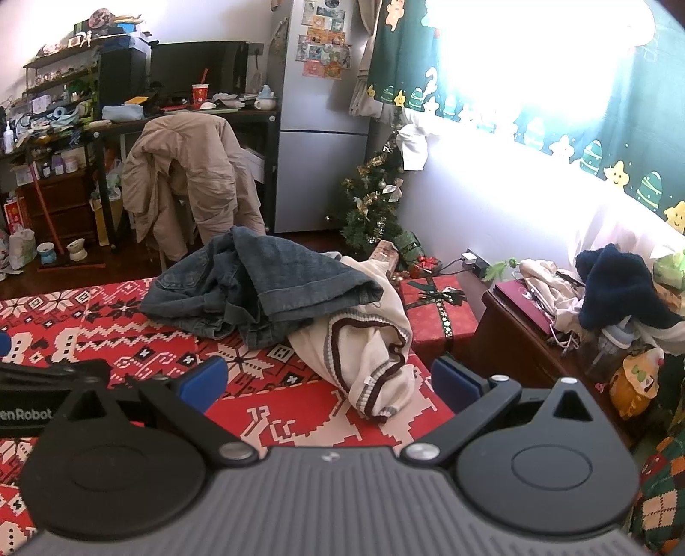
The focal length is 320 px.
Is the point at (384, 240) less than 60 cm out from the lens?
no
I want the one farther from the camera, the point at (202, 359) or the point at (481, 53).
the point at (481, 53)
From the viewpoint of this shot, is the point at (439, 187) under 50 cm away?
no
